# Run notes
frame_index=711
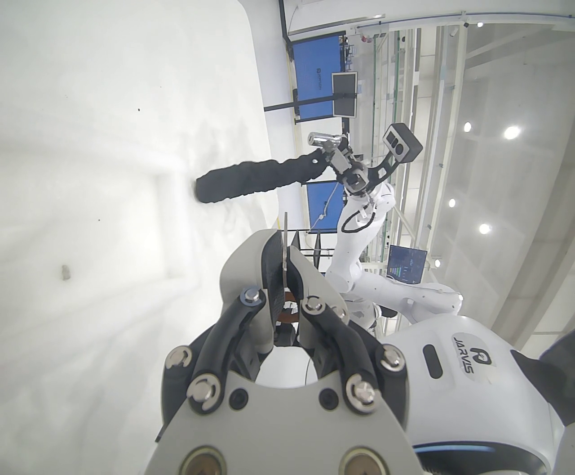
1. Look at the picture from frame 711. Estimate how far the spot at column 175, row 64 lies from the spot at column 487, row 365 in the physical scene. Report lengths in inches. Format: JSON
{"value_in": 27.2}
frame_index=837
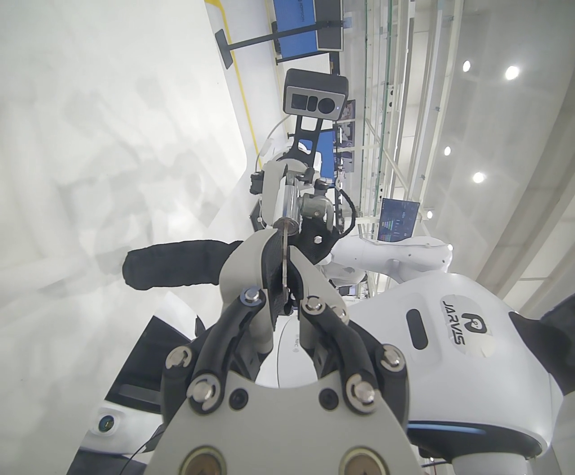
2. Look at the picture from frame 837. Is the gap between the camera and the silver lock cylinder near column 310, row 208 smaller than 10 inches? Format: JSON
{"value": true}
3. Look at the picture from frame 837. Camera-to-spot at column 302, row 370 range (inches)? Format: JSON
{"value_in": 15.5}
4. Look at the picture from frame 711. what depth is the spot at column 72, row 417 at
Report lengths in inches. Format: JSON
{"value_in": 6.4}
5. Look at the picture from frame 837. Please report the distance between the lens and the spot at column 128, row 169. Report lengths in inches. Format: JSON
{"value_in": 11.3}
